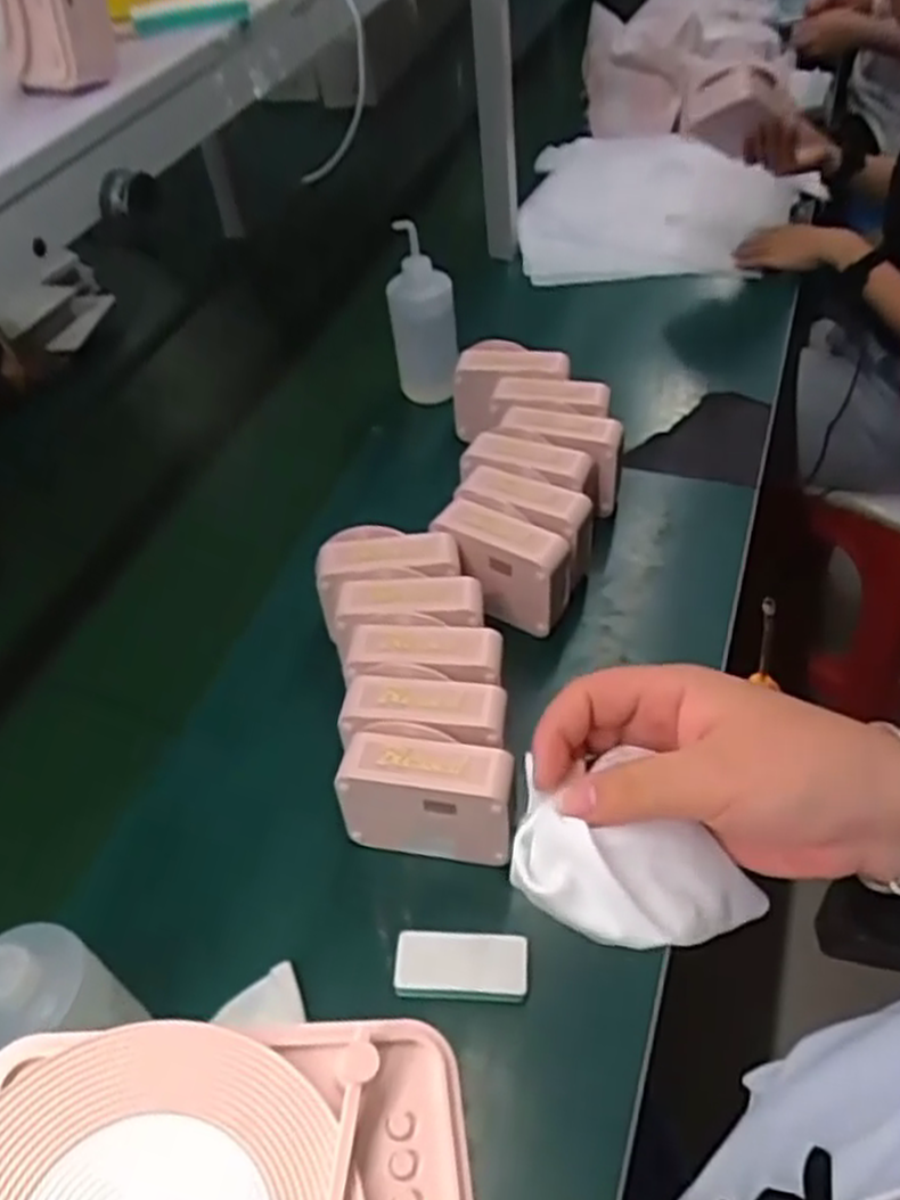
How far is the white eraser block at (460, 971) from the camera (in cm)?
64.6
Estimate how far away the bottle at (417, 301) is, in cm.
106.4
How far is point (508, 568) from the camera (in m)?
0.82
